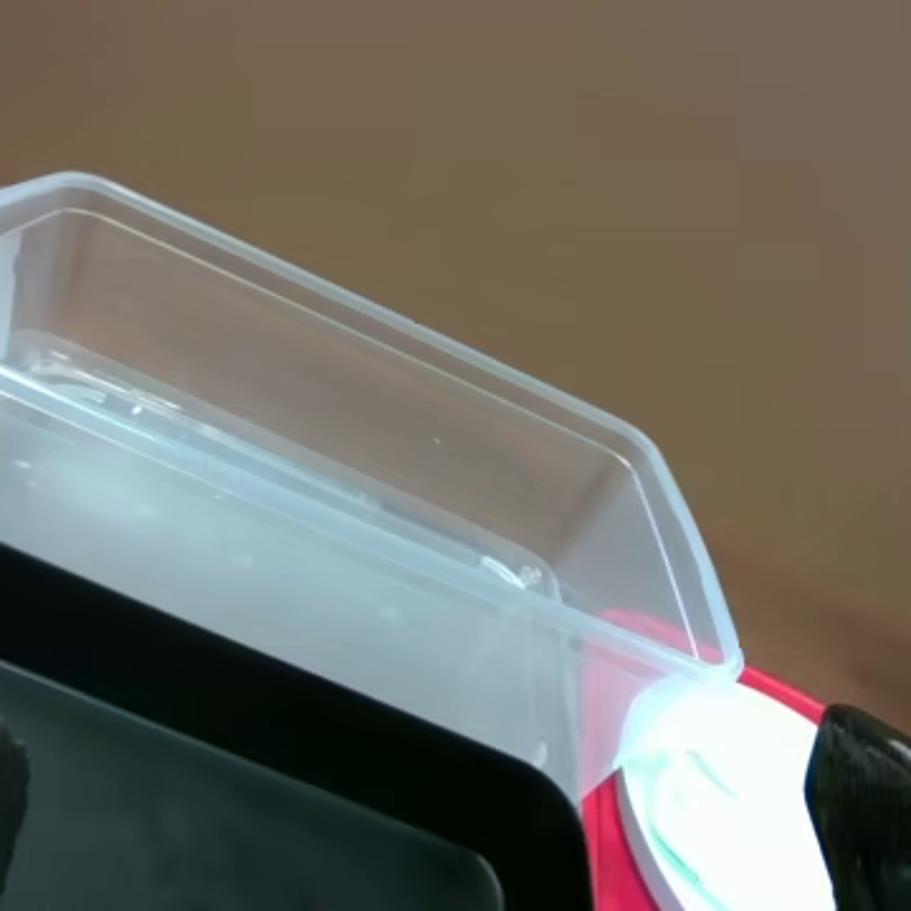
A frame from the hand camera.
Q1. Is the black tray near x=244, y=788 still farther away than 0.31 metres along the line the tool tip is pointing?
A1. No

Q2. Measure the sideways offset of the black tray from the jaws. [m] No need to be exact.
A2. Left by 0.06 metres

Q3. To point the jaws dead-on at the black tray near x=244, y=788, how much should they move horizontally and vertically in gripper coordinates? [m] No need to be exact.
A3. Left by 0.06 metres, down by 0.15 metres

